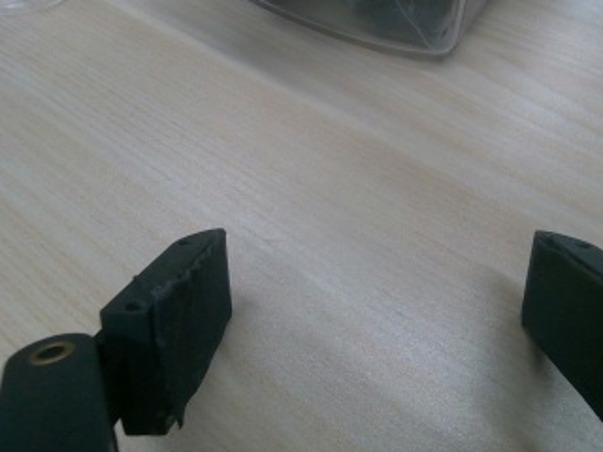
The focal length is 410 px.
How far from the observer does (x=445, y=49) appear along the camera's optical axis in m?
0.142

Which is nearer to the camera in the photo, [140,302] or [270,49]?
[140,302]

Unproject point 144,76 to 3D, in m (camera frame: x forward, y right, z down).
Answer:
(0.152, -0.056, -0.054)

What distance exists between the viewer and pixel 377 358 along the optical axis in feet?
0.322

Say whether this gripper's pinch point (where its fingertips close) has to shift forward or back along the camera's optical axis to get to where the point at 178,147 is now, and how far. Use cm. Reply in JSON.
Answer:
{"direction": "forward", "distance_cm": 2.4}

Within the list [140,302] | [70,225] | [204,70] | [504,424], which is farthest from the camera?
[204,70]

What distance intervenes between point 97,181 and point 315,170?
0.218 ft

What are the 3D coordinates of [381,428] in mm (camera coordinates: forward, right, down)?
(91, 18, 46)

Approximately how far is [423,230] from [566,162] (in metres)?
0.054

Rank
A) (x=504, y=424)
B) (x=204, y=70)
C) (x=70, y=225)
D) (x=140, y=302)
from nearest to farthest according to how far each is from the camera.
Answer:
(x=140, y=302), (x=504, y=424), (x=70, y=225), (x=204, y=70)

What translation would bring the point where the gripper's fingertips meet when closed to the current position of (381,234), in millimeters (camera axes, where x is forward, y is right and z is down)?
(3, 4, -6)

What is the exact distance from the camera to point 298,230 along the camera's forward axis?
0.117 metres

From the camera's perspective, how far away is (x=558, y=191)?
11.8 centimetres

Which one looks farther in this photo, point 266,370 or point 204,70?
point 204,70

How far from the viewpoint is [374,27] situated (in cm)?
14.3

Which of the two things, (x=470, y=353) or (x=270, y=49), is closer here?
(x=470, y=353)

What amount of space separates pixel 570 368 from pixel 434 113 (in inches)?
3.56

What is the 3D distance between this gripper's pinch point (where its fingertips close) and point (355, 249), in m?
0.005

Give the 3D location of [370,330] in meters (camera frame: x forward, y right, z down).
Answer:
(0.102, 0.017, 0.026)

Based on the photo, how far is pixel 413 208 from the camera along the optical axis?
11.8 centimetres

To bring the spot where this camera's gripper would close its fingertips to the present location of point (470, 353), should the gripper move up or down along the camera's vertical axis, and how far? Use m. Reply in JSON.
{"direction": "down", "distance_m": 0.023}

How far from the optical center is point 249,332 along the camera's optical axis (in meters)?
0.104

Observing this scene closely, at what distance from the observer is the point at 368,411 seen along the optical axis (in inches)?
3.65

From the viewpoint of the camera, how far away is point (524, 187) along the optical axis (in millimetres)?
119

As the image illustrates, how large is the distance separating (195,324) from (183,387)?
1.1cm

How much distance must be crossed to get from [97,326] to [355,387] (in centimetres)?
6.6

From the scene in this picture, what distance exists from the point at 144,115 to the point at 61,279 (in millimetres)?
60
